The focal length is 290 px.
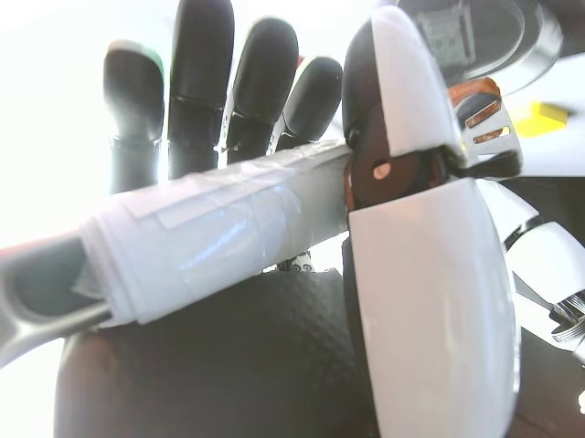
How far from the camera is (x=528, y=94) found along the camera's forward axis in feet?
0.922

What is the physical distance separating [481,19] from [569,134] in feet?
0.865

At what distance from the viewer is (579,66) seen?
9.00 inches

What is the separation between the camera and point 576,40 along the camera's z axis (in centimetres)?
18.5

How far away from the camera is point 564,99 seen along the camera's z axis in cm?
27.8

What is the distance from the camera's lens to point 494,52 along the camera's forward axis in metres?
0.220

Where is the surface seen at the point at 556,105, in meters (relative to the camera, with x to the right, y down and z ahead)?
(0.277, -0.138, 0.290)

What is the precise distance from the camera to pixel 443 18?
198mm

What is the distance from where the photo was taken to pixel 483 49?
0.220 metres

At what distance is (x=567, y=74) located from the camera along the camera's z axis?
24.1 centimetres

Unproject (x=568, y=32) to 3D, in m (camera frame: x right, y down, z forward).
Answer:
(0.187, -0.138, 0.182)

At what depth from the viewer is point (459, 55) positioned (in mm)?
231

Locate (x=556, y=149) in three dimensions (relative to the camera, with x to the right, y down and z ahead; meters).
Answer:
(0.369, -0.121, 0.389)
